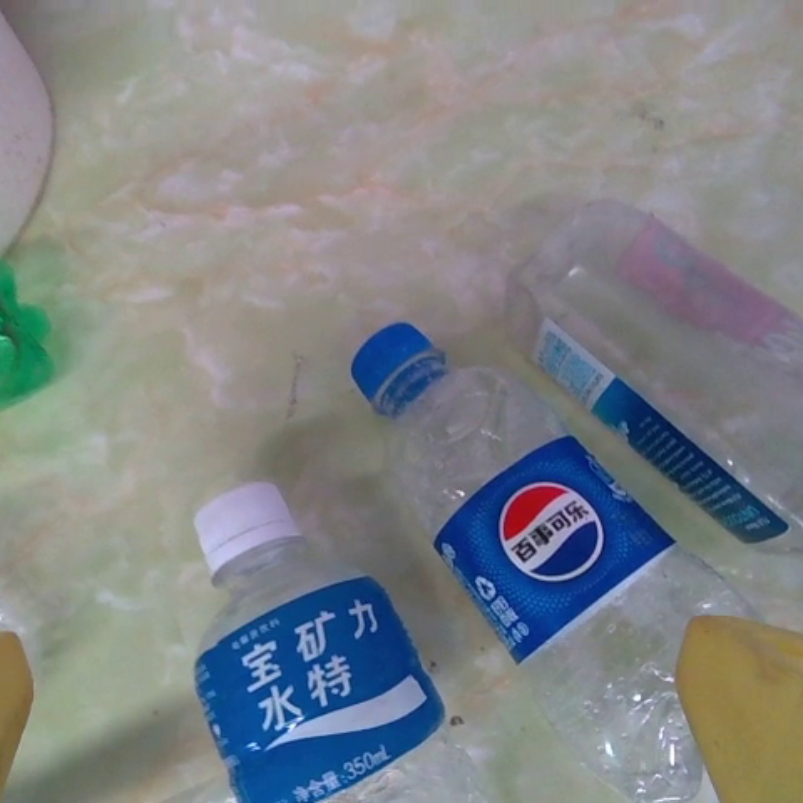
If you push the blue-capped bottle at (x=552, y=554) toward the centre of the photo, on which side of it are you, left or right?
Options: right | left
right
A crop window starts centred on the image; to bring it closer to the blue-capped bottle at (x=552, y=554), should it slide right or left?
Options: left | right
right
